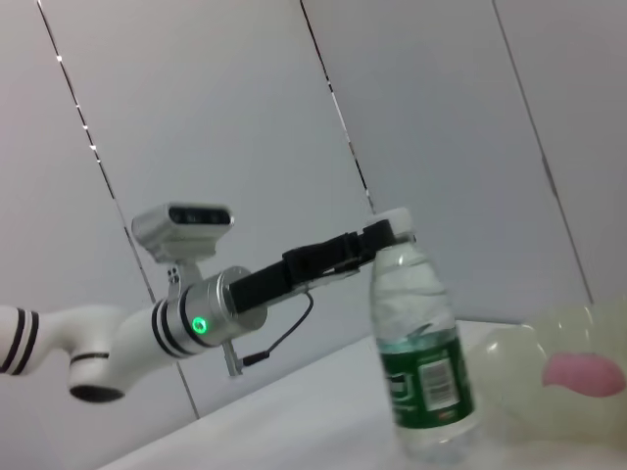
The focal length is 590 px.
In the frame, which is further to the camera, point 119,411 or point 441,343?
point 119,411

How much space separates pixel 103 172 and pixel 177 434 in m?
0.40

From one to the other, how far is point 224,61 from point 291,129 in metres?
0.15

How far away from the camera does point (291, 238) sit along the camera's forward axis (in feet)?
3.27

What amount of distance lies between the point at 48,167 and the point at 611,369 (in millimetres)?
768

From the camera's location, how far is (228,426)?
0.82m

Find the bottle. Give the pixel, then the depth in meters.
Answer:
[421, 353], 0.458 meters

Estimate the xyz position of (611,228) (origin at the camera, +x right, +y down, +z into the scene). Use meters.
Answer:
(0.313, -0.008, 0.643)

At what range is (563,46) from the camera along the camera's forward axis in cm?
61.0

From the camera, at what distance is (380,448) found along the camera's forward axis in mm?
584

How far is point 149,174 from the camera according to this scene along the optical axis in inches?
36.18

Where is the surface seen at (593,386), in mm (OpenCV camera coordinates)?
(218, 120, 479)

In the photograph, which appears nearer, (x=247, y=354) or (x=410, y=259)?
(x=410, y=259)

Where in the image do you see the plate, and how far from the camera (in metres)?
(558,338), 0.584 metres

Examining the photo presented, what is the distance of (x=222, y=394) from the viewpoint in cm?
93.7

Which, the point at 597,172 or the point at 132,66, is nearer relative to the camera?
the point at 597,172

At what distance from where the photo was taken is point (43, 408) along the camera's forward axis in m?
0.85

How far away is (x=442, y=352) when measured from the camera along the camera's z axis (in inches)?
18.09

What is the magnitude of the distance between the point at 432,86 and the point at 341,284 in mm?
377
